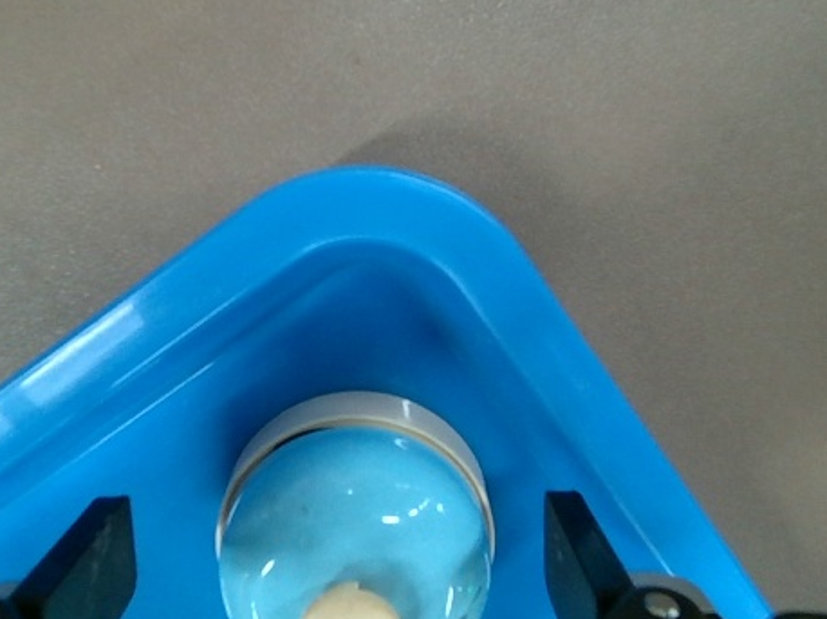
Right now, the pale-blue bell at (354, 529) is 2.5cm from the gripper tips.
